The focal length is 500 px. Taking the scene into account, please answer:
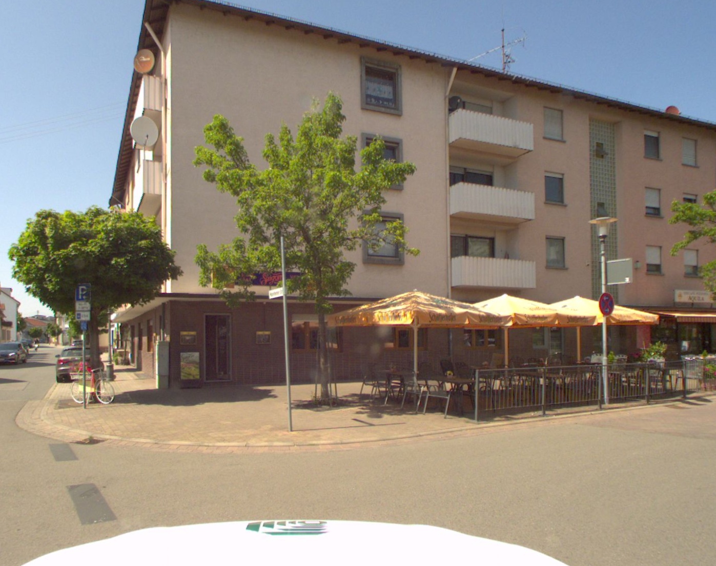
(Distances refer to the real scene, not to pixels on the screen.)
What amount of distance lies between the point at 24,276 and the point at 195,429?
6368 mm

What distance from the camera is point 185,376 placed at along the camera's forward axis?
14489 mm

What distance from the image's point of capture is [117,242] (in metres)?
11.5

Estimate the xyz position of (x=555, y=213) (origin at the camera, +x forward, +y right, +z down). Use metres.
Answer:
(23.81, 8.34, -2.89)

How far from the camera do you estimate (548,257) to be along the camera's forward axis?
2363 centimetres

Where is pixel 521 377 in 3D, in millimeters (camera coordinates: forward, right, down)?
(11016, 3326, 2014)

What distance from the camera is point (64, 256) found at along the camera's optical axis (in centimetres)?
1059

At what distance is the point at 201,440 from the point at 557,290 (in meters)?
19.3

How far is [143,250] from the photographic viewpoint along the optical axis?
38.1ft

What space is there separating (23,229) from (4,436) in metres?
5.01

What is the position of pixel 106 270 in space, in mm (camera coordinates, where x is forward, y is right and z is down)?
(11230, -6075, -312)

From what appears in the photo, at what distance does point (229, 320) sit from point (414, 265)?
7633mm

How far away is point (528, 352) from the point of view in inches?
876

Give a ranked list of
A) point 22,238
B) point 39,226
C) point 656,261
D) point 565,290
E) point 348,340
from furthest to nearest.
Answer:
point 656,261
point 565,290
point 348,340
point 22,238
point 39,226

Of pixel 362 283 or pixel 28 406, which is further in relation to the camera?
pixel 362 283

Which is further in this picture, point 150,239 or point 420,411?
point 150,239

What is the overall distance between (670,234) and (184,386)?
24.9 meters

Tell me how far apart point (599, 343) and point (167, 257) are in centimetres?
2058

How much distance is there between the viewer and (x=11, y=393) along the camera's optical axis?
1418 centimetres

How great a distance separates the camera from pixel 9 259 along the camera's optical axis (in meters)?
11.4

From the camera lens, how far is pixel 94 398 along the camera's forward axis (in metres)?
12.1

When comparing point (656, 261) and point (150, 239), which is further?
point (656, 261)

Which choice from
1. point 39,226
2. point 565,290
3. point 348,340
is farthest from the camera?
point 565,290
